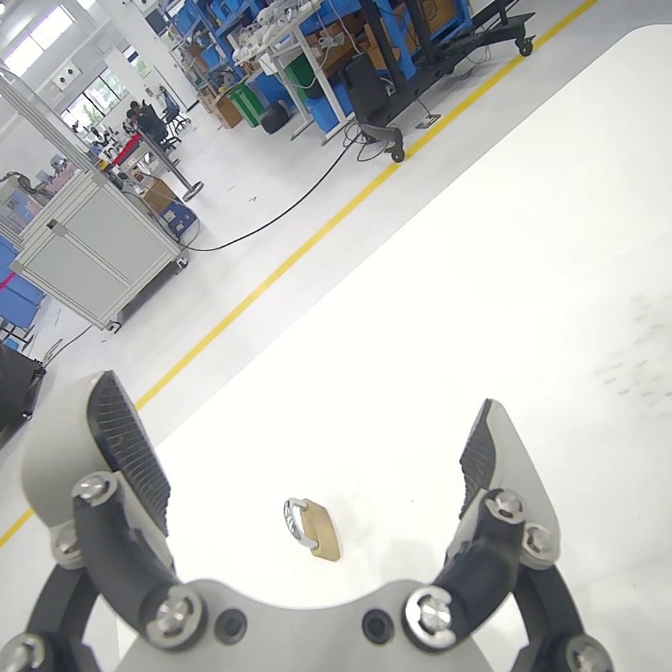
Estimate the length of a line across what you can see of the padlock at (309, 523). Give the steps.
True size ≈ 5.3 cm
Opposite edges: (297, 499), (328, 561)
Size in the image = √((328 - 297)² + (561 - 499)²) = 69 px
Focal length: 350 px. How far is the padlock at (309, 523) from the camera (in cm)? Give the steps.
Depth = focal length · true size / size in the image = 350 · 5.3 / 69 = 26.9 cm
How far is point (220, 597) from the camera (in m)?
0.06
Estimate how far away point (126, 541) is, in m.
0.07
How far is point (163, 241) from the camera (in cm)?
266.4
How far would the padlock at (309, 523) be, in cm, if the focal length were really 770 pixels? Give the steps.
Depth = focal length · true size / size in the image = 770 · 5.3 / 69 = 59.1 cm
